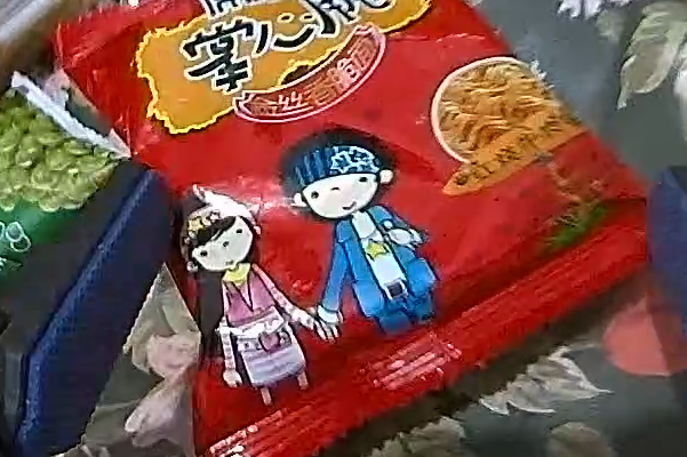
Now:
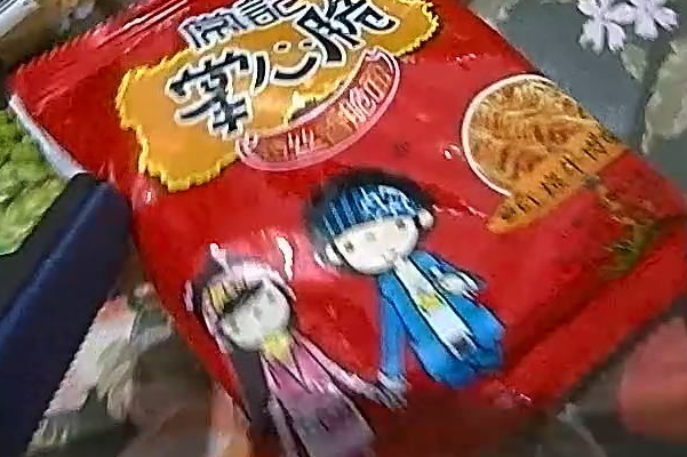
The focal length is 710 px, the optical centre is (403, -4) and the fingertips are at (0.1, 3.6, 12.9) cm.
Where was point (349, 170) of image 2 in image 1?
[327, 129]
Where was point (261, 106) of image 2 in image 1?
[260, 68]
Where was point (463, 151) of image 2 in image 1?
[431, 121]
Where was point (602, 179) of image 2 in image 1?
[555, 157]
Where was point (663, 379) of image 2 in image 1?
[648, 322]
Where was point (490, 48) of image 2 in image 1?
[469, 29]
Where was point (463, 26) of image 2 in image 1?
[448, 7]
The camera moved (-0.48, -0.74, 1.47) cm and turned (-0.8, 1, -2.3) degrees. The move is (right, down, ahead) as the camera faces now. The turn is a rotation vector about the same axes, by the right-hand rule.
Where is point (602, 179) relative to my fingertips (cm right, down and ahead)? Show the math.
Match in image 1: (555, 157)
Lens distortion: too large to triangulate
Depth by eye ≈ 11.0 cm
Right of the camera ≈ 3.3 cm
Down from the camera ≈ 3.0 cm
From the fingertips = (right, down, depth) − fingertips = (3.3, 3.0, 11.0) − (0.1, 3.6, 12.9) = (3.2, -0.6, -1.9) cm
Between the fingers? maybe
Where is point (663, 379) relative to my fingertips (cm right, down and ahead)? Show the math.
Match in image 1: (648, 322)
Lens distortion: too large to triangulate
Depth by eye ≈ 11.3 cm
Right of the camera ≈ 4.9 cm
Down from the camera ≈ 7.2 cm
From the fingertips = (right, down, depth) − fingertips = (4.9, 7.2, 11.3) − (0.1, 3.6, 12.9) = (4.8, 3.6, -1.6) cm
Between the fingers? no
